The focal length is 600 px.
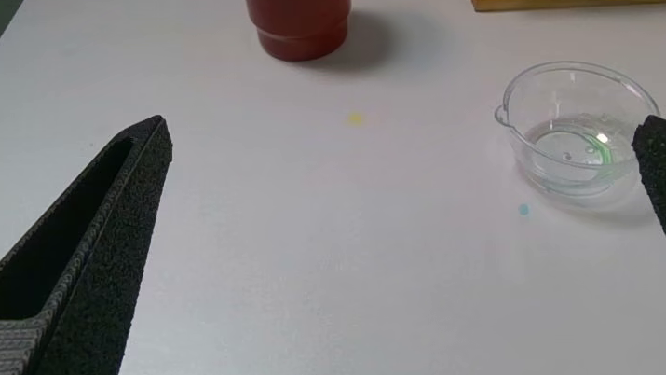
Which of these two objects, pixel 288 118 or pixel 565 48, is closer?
pixel 288 118

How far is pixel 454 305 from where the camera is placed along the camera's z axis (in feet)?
1.02

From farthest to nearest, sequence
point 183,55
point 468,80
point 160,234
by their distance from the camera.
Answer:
point 183,55 > point 468,80 > point 160,234

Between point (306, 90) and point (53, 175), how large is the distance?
0.569 ft

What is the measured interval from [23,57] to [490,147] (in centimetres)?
35.9

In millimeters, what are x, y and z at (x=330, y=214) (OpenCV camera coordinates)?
(-1, 15, 352)

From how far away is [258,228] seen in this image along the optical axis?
35.0 cm

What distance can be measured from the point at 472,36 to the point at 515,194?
6.02 inches

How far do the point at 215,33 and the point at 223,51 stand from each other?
0.03 metres

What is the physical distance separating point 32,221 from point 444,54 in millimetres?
296

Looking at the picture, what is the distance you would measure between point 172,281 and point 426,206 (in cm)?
14.8

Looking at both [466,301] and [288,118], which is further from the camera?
[288,118]

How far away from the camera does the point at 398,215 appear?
349mm

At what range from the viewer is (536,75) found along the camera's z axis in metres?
0.39

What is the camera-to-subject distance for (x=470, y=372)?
0.29 m

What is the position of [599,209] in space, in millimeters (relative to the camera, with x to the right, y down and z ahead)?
(154, 12, 340)

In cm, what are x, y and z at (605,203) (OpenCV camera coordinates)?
(15.9, 0.9, 34.3)

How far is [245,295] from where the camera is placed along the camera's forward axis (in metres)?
0.32

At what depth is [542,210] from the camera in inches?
13.52

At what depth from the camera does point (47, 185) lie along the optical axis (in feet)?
1.25

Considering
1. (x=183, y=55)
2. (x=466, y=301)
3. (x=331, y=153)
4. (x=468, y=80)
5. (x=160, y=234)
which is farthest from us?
(x=183, y=55)

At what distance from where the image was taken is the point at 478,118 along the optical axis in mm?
393

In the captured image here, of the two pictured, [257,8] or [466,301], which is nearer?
[466,301]
